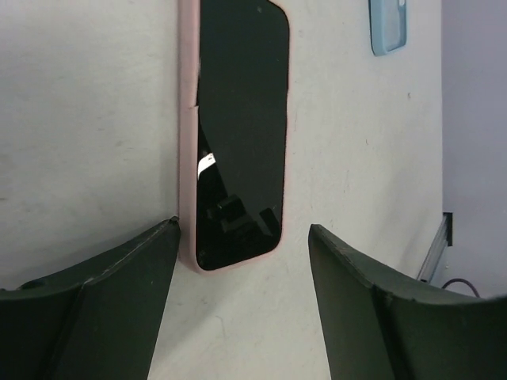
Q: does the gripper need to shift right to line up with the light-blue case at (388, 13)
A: Yes.
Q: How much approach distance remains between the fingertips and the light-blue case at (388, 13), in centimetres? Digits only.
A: 26.7
